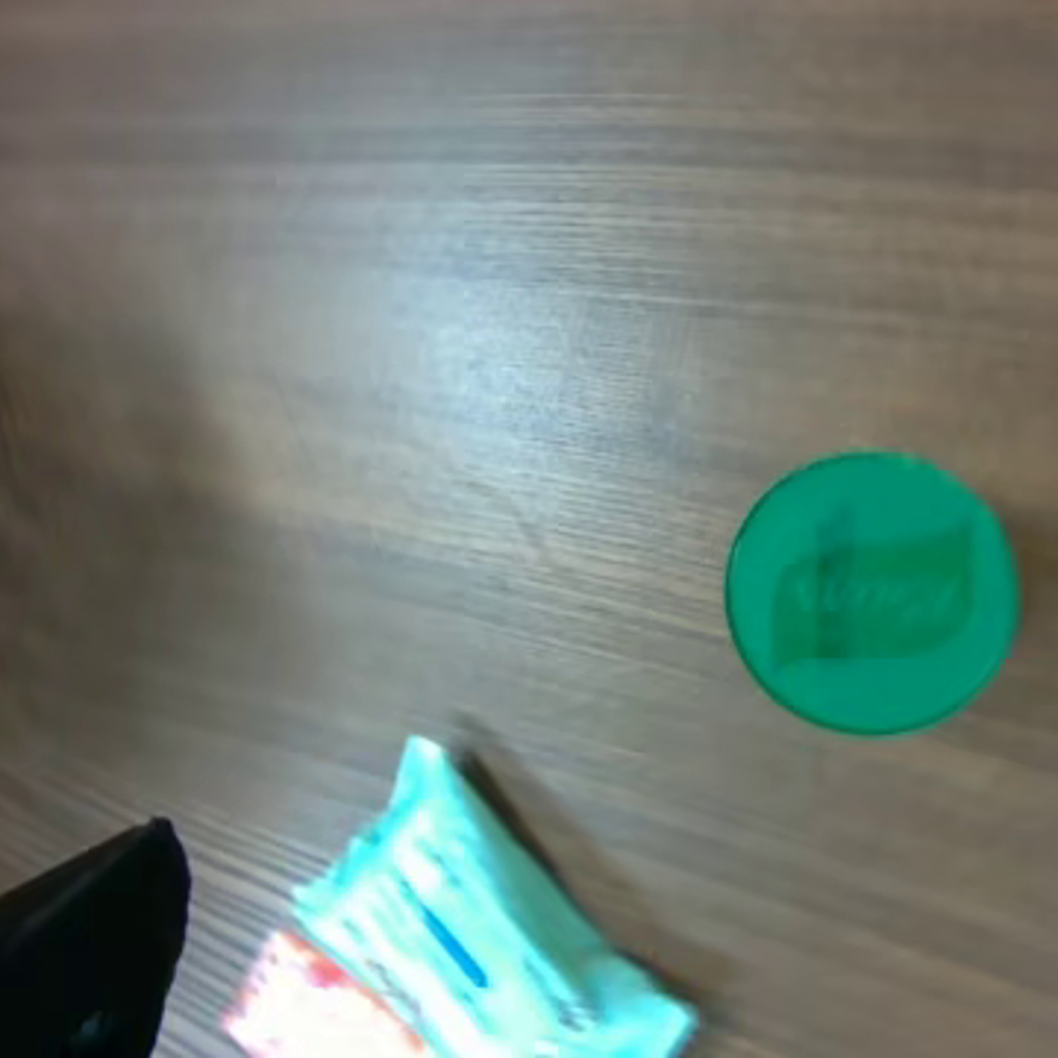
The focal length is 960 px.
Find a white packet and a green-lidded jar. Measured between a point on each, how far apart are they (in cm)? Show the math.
White packet: pixel (439, 912), depth ≈ 30.1 cm
Green-lidded jar: pixel (871, 574), depth ≈ 21.2 cm
Gap across the image ≈ 16.1 cm
Depth gap = 30.1 - 21.2 = 8.9 cm
Total distance = √(gap across the image² + depth gap²) = √(16.1² + 8.9²) = 18.4 cm
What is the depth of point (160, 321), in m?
0.393
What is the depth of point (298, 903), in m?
0.333
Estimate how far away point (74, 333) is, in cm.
40.7
